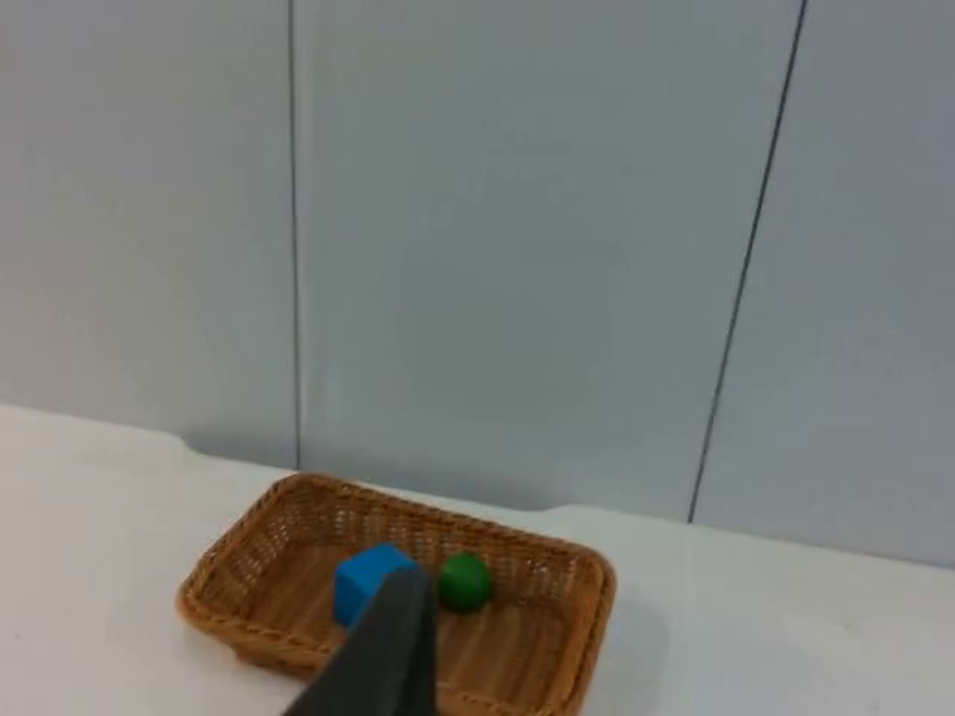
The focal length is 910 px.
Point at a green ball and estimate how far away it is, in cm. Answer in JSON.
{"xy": [466, 575], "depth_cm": 71.6}
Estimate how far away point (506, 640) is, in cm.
70.7
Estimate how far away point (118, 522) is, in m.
0.826
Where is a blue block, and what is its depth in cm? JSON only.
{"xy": [360, 575], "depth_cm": 67.4}
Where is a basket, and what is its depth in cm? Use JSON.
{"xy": [518, 657], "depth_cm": 69.1}
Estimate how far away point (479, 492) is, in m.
0.929
